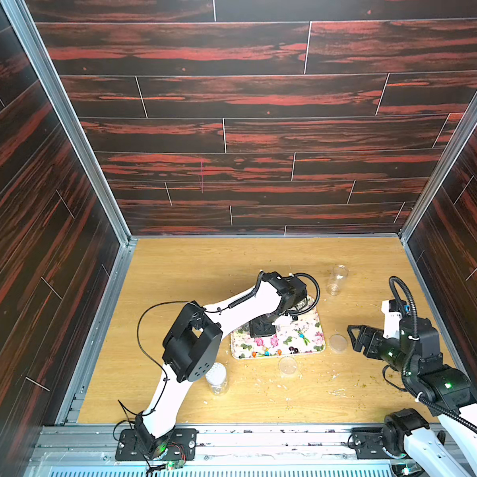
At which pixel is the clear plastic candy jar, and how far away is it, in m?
(338, 273), 0.998 m
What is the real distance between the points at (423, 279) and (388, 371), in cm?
62.7
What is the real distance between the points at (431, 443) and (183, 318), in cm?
57.2
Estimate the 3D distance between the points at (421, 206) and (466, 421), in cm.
85.4
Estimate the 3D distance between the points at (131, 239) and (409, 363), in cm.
110.6
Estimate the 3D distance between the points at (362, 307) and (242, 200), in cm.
57.6
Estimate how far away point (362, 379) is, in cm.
85.9
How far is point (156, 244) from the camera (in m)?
1.215
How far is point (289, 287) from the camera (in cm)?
66.1
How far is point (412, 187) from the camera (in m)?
1.074
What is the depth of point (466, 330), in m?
0.912
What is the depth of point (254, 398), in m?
0.830
